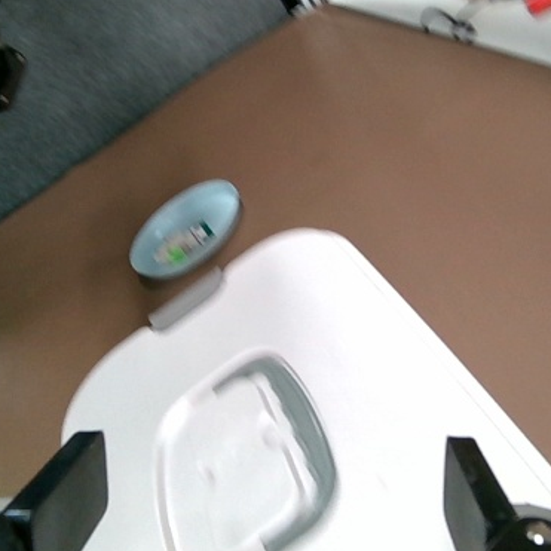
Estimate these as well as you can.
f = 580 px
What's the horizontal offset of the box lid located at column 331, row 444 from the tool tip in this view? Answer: right by 1.8 centimeters
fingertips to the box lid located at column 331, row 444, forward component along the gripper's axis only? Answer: about 10.8 centimeters
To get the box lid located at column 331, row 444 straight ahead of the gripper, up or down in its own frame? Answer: down
